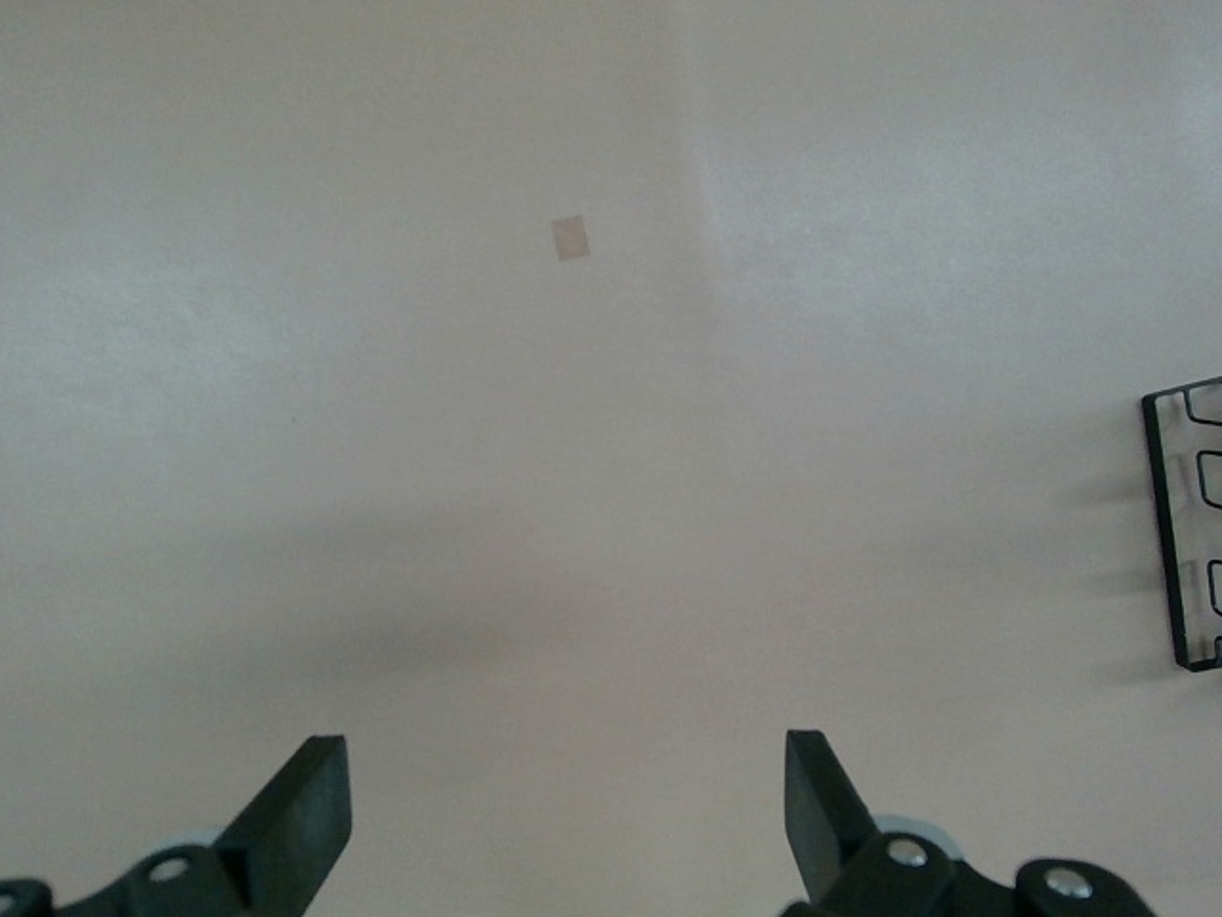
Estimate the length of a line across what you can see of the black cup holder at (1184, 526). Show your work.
Physical span: about 22.1 cm
Edge pixels: (1180, 388), (1180, 665)
Apparent span = 665 - 388 = 277 px
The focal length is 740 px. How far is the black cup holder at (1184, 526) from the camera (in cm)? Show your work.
Depth = focal length * physical span / apparent span = 740 * 22.1 / 277 = 59.0 cm
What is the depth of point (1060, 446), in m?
0.567
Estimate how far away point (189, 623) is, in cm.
58.7
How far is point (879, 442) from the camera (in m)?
0.567
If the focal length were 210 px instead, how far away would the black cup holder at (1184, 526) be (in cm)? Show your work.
Depth = focal length * physical span / apparent span = 210 * 22.1 / 277 = 16.8 cm
